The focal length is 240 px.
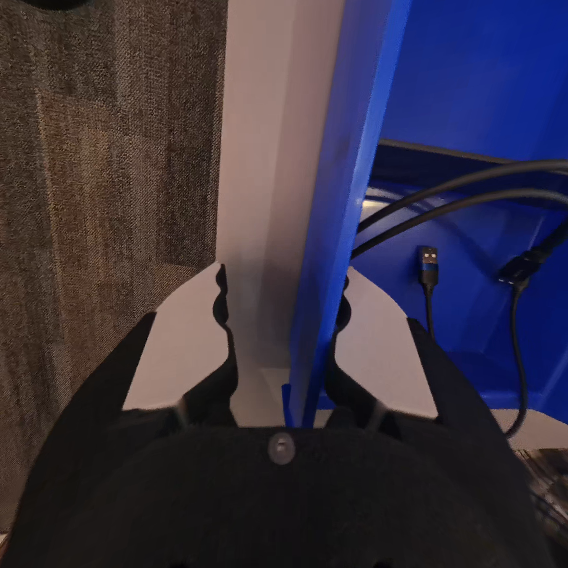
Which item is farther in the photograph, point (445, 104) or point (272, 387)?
point (272, 387)

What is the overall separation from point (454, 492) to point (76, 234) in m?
1.100

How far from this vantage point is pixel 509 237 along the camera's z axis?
18.8 centimetres

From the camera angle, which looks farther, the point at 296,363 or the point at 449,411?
the point at 296,363

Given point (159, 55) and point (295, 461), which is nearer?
point (295, 461)

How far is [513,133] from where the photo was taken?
0.163m

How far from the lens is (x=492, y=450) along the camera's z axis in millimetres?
54

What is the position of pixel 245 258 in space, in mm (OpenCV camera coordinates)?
(-27, -19, 170)

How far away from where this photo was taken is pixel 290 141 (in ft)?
0.492

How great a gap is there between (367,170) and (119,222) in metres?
0.981

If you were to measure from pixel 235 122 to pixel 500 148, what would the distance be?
0.181 meters

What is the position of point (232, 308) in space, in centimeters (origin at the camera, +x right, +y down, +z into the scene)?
(-3.9, 1.9, 18.2)

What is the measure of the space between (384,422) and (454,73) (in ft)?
0.666

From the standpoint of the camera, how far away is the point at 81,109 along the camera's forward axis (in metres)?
0.718

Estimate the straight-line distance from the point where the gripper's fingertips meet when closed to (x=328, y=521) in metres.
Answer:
0.115

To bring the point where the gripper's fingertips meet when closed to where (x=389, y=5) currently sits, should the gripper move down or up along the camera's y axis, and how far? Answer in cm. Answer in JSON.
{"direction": "up", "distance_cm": 5.3}

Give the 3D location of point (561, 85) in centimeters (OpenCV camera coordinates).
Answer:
(18.3, -13.1, 15.7)

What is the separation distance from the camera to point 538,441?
0.286m

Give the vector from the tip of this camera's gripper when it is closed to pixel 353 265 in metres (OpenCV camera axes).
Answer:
(0.053, -0.004, 0.038)

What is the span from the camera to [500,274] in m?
0.187

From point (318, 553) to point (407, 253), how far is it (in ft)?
0.601

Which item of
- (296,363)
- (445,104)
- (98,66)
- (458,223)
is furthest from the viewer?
(98,66)

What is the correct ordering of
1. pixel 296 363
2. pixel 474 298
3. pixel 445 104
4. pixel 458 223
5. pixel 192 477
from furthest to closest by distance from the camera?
pixel 474 298, pixel 458 223, pixel 445 104, pixel 296 363, pixel 192 477

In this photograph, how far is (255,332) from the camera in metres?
0.190

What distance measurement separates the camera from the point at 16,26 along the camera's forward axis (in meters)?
0.646

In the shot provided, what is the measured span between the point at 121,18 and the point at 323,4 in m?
0.925

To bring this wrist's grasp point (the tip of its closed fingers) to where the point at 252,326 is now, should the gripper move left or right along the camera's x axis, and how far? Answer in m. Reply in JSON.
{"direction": "left", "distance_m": 0.024}
